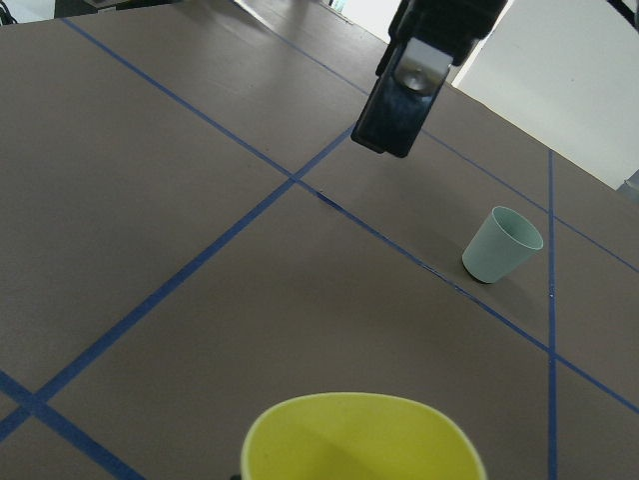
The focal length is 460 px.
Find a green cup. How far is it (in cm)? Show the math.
Location: (506, 239)
Edge pixels: (481, 280), (524, 218)
Size in the image = sqrt((524 - 481)**2 + (280 - 218)**2) = 75 px
Physical size ~ 10.3 cm
Distance = focal length * physical size / size in the image = 460 * 10.3 / 75 = 63.2 cm
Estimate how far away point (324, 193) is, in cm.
62.5
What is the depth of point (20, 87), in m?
0.513
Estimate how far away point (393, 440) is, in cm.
18.9
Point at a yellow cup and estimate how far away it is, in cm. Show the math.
Location: (322, 435)
Edge pixels: (247, 436), (465, 436)
Size in the image = 465 - 247 = 218 px
Physical size ~ 8.3 cm
Distance = focal length * physical size / size in the image = 460 * 8.3 / 218 = 17.5 cm
